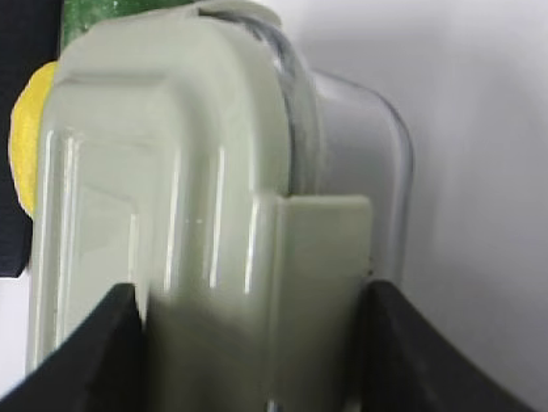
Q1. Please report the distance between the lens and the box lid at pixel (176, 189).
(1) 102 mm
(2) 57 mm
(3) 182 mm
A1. (1)

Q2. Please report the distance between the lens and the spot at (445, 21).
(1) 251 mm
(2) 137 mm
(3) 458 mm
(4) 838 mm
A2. (2)

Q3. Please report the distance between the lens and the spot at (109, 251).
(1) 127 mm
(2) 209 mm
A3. (1)

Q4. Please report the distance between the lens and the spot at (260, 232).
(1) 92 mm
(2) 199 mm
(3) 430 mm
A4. (1)

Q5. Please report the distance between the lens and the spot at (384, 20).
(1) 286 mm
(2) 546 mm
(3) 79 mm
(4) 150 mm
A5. (4)

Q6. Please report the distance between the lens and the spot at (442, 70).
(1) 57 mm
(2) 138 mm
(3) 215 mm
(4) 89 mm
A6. (2)

